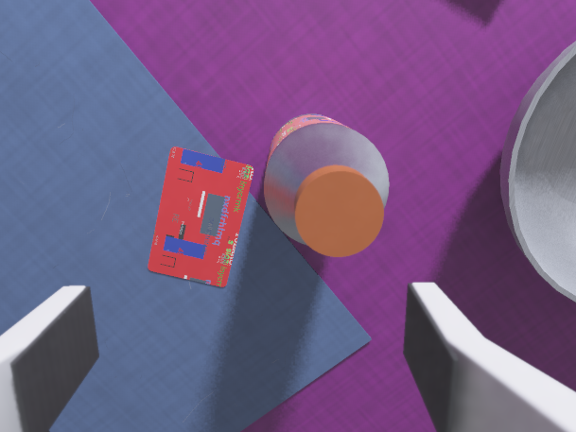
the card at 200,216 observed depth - 306 millimeters
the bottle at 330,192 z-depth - 155 millimeters
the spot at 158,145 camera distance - 294 millimeters
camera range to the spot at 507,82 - 291 millimeters
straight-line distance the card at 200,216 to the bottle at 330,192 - 167 millimeters
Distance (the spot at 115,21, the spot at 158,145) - 76 millimeters
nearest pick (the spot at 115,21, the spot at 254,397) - the spot at 115,21
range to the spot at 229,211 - 305 millimeters
